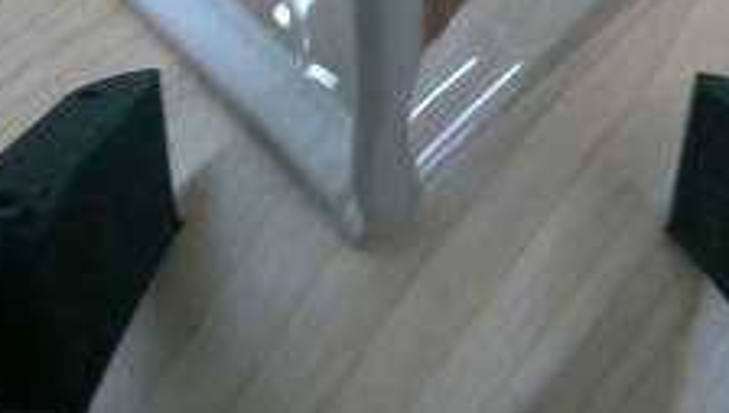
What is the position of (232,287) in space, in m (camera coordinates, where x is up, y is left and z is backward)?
(-0.011, 0.018, -0.101)

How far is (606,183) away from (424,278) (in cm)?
3.2

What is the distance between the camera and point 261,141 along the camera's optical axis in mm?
108

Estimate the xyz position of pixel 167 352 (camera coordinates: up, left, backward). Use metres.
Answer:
(-0.020, 0.027, -0.098)

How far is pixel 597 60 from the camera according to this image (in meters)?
0.113

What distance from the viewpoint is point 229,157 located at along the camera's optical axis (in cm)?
10.8

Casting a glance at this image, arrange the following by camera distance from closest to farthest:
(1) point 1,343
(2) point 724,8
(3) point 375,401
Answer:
1. (1) point 1,343
2. (3) point 375,401
3. (2) point 724,8

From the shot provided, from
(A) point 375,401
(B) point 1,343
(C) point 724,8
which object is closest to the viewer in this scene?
(B) point 1,343

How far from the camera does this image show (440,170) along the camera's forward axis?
0.107 m

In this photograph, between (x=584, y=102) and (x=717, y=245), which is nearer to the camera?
(x=717, y=245)

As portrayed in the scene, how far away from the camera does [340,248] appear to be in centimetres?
10.3

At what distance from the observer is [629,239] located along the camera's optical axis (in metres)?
0.103

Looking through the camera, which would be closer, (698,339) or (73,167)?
(73,167)

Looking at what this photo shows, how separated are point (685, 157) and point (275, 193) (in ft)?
0.188

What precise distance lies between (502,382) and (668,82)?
55mm

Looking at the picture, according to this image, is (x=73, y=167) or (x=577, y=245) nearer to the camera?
(x=73, y=167)

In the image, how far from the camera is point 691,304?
10.1cm

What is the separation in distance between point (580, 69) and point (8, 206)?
0.086m

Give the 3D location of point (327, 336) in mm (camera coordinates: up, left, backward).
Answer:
(-18, 5, -99)

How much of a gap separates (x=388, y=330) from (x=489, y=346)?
1.4 cm

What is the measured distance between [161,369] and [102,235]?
0.030 m

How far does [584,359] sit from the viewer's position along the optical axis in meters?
0.098

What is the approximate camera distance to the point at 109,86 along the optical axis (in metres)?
0.084
